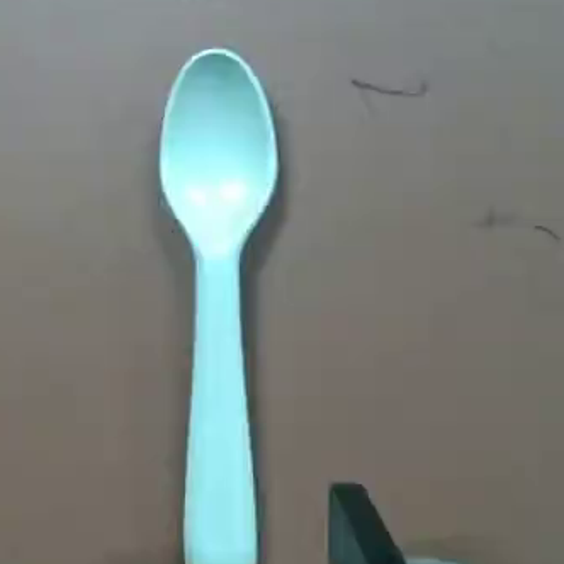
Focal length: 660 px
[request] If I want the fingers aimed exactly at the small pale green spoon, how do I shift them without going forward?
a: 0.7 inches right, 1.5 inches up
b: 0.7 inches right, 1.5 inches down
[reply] a
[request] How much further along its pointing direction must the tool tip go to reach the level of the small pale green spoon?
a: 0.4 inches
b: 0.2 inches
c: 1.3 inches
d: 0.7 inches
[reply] c
